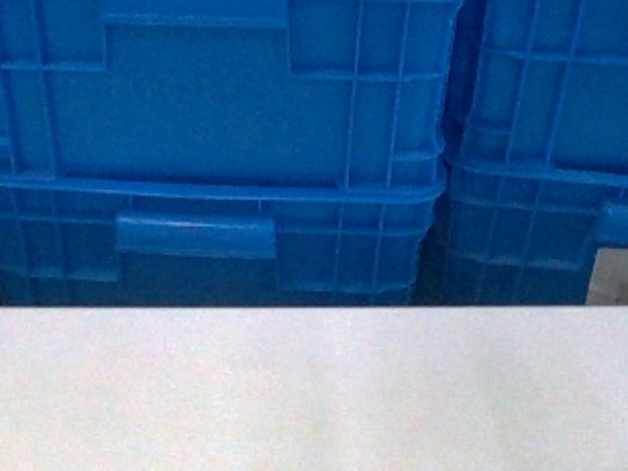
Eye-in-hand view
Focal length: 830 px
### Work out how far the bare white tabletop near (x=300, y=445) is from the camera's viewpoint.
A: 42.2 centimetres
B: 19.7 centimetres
A

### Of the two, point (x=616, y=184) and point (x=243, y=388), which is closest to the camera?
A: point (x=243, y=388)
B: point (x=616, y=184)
A

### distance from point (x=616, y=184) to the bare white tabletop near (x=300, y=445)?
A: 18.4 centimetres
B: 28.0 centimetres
B

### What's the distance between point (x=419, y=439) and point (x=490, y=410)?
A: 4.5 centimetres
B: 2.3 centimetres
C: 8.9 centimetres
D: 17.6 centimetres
A

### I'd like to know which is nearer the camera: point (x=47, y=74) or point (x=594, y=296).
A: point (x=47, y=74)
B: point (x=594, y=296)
A

